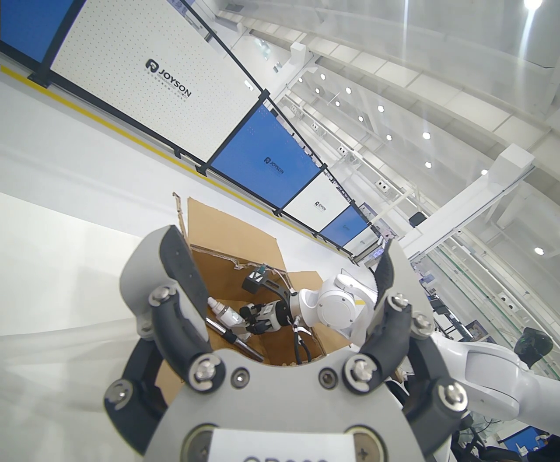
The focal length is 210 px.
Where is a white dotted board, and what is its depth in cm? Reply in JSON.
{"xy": [187, 95], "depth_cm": 191.2}
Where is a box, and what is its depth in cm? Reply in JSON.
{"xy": [228, 247], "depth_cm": 45.5}
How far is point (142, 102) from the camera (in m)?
1.806
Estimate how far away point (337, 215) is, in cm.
452.1
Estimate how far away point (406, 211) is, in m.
7.427
